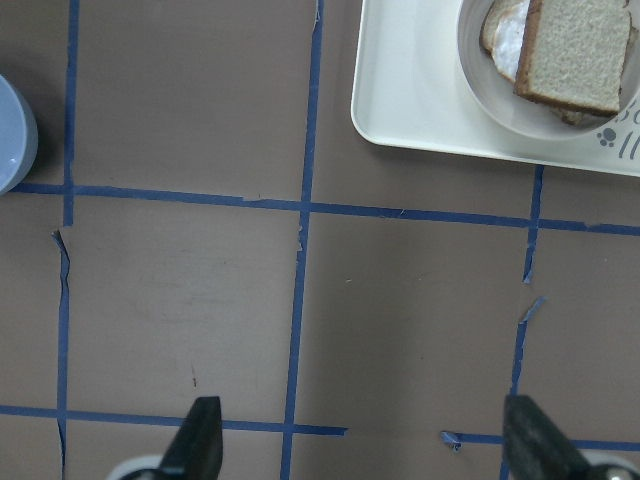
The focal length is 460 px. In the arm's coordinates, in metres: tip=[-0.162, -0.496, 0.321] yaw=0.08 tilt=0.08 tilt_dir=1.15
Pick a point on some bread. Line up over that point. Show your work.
Bread: pixel (576, 39)
Spot straight below the gripper: (325, 284)
Gap right in the image ≈ 0.238 m
Gap up in the image ≈ 0.232 m
Image right, in the arm's axes = (cos(yaw), sin(yaw)) = (cos(0.08), sin(0.08)) = (0.997, 0.080)
Image up, in the arm's axes = (-sin(yaw), cos(yaw)) = (-0.080, 0.997)
Move = gap right · image right + gap up · image up = 0.238 · (0.997, 0.080) + 0.232 · (-0.080, 0.997) = (0.219, 0.250) m
Goal = tip + move = (-0.162, -0.496) + (0.219, 0.250) = (0.057, -0.246) m
Distance to move = √(0.219² + 0.250²) = 0.332 m
Lined up to begin with (within 0.02 m)? 0.332 ≥ 0.02, so no
